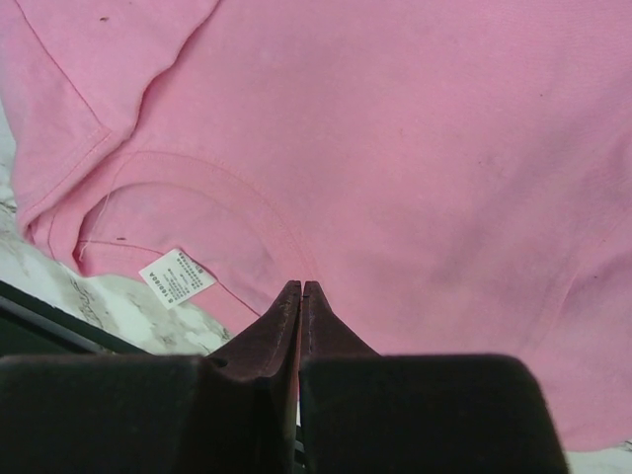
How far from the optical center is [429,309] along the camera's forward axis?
0.687 ft

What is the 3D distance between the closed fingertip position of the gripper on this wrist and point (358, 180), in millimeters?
72

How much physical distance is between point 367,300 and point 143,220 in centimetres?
14.2

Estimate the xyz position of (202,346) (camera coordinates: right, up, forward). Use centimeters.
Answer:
(-7.9, -7.3, 26.4)

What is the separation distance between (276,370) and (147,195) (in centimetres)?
19.0

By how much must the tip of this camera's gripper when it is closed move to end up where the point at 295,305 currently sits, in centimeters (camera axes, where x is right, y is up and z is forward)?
(-0.1, 0.0, -3.5)

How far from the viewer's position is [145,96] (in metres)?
0.21

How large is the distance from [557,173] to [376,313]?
113 millimetres

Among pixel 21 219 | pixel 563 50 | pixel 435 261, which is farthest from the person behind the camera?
pixel 21 219

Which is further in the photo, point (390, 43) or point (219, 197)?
point (219, 197)

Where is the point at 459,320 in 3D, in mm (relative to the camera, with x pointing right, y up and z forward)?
(76, -44, 207)

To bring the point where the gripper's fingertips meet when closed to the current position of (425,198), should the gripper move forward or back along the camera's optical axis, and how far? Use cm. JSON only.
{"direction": "forward", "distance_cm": 4.1}

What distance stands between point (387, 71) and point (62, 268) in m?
0.25

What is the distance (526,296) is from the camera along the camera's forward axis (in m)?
0.19

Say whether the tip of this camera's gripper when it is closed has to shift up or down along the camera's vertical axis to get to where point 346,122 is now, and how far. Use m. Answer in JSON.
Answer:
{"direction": "up", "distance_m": 0.076}

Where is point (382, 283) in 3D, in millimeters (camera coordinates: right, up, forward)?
(35, -24, 211)

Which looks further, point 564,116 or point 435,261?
point 435,261

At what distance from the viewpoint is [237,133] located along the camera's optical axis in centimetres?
20.2

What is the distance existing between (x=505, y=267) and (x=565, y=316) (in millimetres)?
39

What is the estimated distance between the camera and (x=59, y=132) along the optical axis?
211mm

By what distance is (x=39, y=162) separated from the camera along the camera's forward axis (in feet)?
0.71

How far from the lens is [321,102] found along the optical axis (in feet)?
0.61

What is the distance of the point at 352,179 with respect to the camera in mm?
195

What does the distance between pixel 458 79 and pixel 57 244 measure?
25.0 cm

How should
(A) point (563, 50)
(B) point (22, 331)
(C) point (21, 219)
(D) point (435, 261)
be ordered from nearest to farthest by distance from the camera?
(A) point (563, 50), (D) point (435, 261), (C) point (21, 219), (B) point (22, 331)

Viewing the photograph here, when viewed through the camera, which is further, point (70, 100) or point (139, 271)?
point (139, 271)

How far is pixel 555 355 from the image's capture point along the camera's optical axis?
200mm
